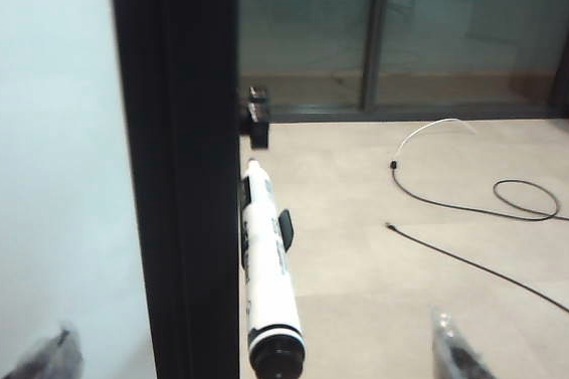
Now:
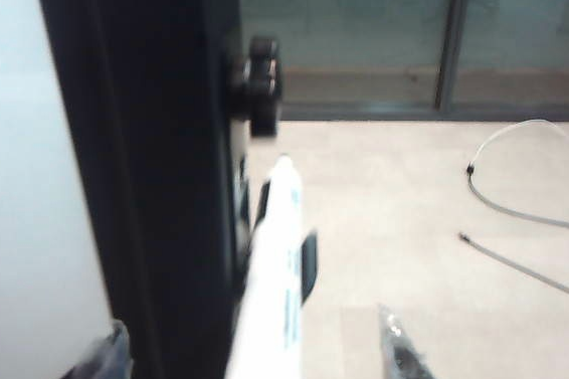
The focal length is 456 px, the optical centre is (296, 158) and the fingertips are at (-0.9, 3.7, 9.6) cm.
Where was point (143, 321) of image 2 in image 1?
[180, 272]
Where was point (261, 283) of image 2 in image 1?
[261, 237]
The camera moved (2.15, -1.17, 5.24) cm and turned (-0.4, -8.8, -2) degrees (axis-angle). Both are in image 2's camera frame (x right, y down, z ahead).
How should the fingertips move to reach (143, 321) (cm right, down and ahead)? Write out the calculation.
Match in image 1: (180, 272)
Lens distortion: small
Corrected for the turn = (180, 272) rotated by (0.4, 8.8, 2) degrees = (249, 263)
Shift in x = 249 - 143 = 106 px
Pixels from centre = 249 - 296 = -47 px
Depth = (focal length · move right - pixels from centre · move ahead) / shift = (456 · 2.15 - (-47) · 5.24) / 106 = (980.4 - (-246.28)) / 106 = 1226.68 / 106 = 11.6 cm
Right of the camera = (x - centre x) · depth / focal length = (143 - 296) · 11.6 / 456 = -3.9 cm
Down from the camera = (y - centre y) · depth / focal length = (321 - 158) · 11.6 / 456 = 4.1 cm
Offset = (right, down, depth) - fingertips = (-3.9, 4.1, 11.6) - (-0.9, 3.7, 9.6) = (-3.0, 0.4, 2.0) cm
Would the fingertips close on that exact spot? maybe
